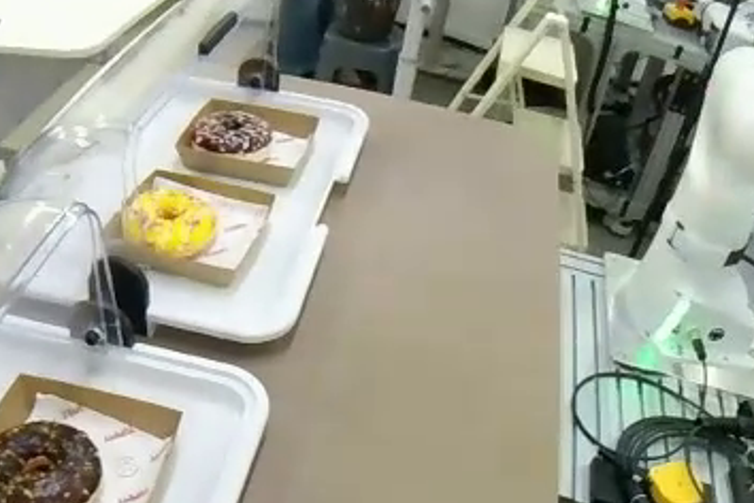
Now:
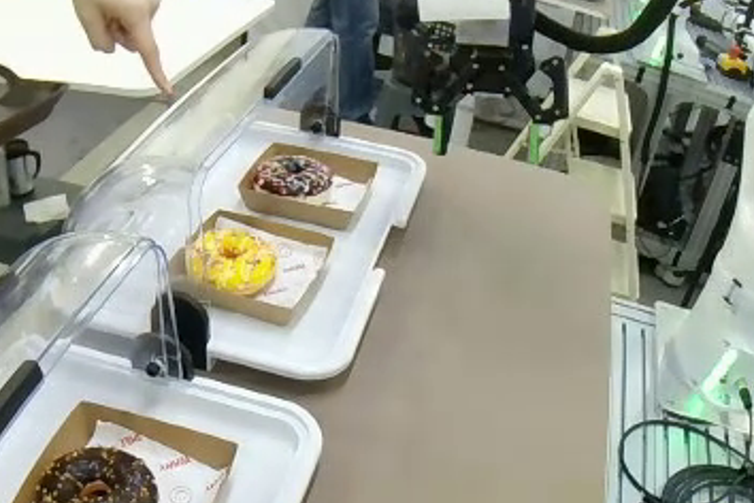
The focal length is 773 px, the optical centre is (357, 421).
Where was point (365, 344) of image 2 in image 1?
[310, 303]
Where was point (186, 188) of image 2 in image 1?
[121, 149]
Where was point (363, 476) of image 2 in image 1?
[312, 439]
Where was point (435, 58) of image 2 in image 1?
[376, 11]
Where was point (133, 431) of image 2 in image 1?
[74, 403]
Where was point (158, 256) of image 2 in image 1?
[92, 221]
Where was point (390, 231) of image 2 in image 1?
[333, 187]
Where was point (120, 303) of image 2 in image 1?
[54, 271]
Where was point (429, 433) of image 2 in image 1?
[378, 393]
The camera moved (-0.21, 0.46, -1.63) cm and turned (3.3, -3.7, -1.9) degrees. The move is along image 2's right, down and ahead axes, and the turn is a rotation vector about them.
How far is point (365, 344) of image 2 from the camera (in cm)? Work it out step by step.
In image 1: (310, 303)
Lens distortion: small
Corrected for the turn = (310, 303) rotated by (-3.3, 3.7, 1.9) degrees = (363, 348)
Parallax in y = 348 - 344 = 4 px, too small to triangulate
Depth ≈ 74.9 cm
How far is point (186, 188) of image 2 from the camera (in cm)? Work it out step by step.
In image 1: (121, 149)
Lens distortion: too large to triangulate
Depth ≈ 59.2 cm
